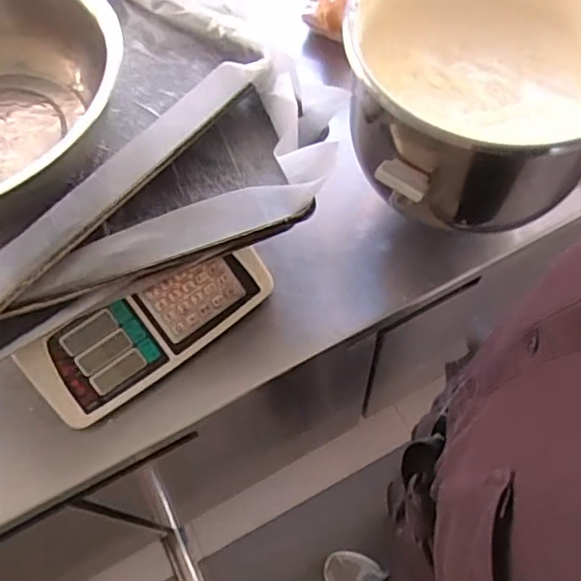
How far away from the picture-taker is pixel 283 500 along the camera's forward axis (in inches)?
59.79

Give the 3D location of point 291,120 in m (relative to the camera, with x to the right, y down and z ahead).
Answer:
(0.002, -0.219, 0.748)

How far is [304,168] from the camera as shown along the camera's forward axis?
65.7 centimetres

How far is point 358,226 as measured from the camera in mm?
935

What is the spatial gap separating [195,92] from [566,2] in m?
0.522

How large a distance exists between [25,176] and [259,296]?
367mm

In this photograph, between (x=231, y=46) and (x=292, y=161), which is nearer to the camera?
(x=292, y=161)

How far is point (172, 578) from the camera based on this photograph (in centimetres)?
150.3

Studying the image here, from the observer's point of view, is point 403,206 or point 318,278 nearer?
point 403,206

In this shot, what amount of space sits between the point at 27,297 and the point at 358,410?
951mm

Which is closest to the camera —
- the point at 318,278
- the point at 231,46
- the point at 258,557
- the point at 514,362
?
the point at 514,362

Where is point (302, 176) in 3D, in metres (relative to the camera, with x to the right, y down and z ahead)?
(0.014, -0.131, 0.665)

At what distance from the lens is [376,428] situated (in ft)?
4.951

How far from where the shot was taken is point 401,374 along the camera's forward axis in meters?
1.443

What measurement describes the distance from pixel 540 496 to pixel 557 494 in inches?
0.40

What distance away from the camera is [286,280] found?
895mm

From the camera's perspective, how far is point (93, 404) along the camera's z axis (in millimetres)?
778

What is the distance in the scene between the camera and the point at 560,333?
263 millimetres

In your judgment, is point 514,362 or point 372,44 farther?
point 372,44

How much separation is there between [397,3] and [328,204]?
323mm

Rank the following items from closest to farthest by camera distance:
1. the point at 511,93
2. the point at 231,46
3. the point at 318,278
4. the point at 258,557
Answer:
the point at 511,93 → the point at 231,46 → the point at 318,278 → the point at 258,557

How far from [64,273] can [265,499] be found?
102.8 cm

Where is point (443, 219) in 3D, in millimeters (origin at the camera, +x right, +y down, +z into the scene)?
(217, -101, 808)
